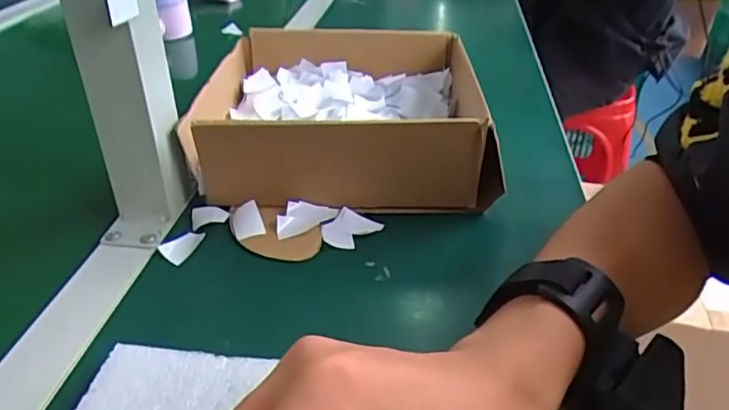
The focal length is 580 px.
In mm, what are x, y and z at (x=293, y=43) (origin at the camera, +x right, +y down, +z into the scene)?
(-68, -155, 561)

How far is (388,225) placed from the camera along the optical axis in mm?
413

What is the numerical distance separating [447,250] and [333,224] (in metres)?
0.081

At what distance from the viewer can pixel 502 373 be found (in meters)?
0.218

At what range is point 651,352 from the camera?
27.9 cm

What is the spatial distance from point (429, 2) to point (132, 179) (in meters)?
0.707

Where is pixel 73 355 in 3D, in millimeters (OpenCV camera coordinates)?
(-158, 82, 317)

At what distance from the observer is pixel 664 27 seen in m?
1.281

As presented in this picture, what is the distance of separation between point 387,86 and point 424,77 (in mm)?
36

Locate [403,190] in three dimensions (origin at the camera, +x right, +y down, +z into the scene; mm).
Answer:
(28, -10, 418)

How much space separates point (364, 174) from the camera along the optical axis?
40.9cm

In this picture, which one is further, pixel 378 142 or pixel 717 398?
pixel 717 398

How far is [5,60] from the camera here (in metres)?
0.924

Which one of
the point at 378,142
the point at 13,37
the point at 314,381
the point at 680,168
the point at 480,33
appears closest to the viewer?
the point at 314,381

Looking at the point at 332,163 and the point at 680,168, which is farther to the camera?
the point at 332,163

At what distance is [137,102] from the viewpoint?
369 millimetres

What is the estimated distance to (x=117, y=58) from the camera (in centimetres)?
34.8

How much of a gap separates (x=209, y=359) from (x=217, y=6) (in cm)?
75.1

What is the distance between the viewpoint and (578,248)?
30.4cm

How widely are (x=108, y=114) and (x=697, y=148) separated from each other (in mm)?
345

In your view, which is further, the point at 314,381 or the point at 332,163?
the point at 332,163

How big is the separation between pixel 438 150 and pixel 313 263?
11.5 centimetres

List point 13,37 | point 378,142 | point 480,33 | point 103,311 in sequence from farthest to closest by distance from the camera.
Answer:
point 480,33 > point 13,37 > point 378,142 > point 103,311
